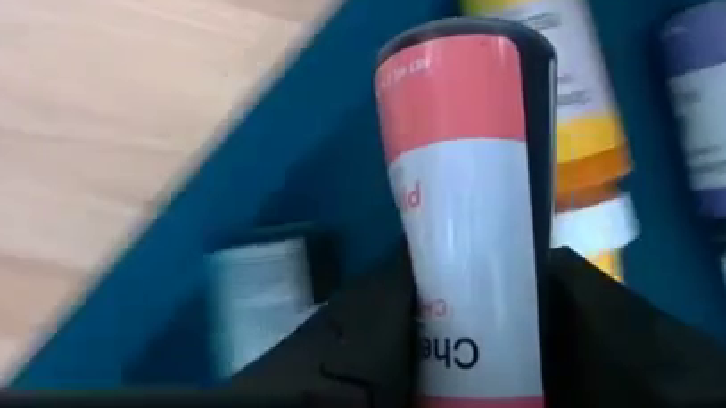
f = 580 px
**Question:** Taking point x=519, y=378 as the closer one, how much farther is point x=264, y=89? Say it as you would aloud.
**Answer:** four inches

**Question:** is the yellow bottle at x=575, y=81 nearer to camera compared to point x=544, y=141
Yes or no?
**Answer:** no

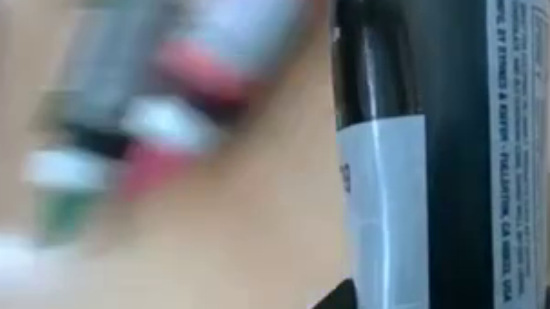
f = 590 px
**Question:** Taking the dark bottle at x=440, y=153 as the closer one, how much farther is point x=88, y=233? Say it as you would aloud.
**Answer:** eight inches

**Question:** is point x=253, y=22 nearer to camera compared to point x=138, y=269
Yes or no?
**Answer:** yes

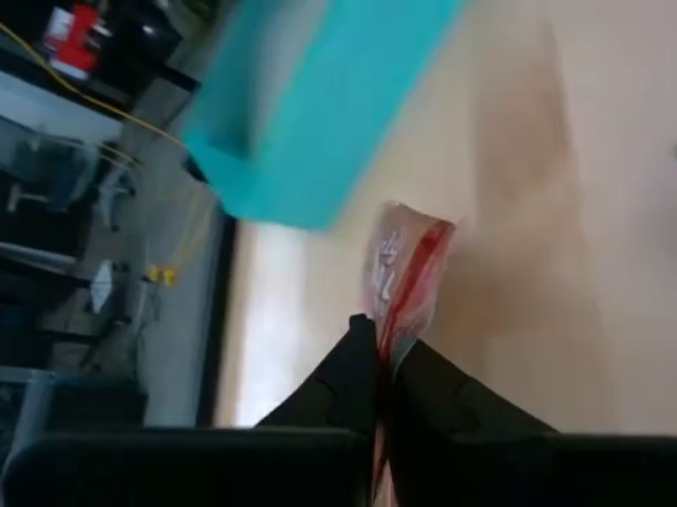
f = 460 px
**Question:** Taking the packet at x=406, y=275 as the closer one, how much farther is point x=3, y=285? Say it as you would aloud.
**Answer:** one hundred thirty inches

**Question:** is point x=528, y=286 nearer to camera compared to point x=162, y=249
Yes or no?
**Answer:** yes

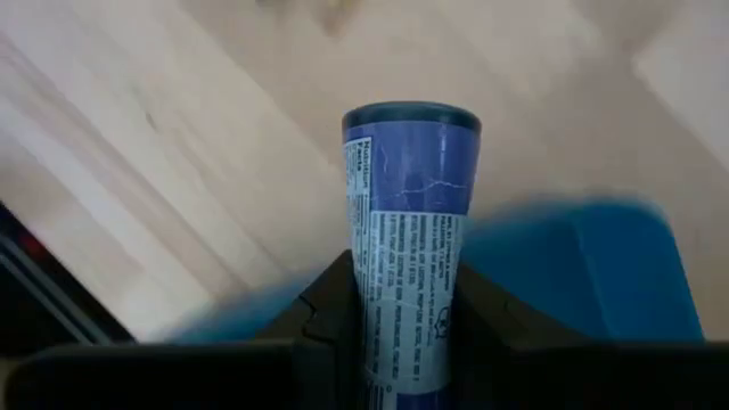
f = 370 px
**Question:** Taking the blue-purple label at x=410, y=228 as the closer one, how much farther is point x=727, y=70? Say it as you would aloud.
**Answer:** four inches

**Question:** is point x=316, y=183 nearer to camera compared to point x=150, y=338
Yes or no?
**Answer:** yes

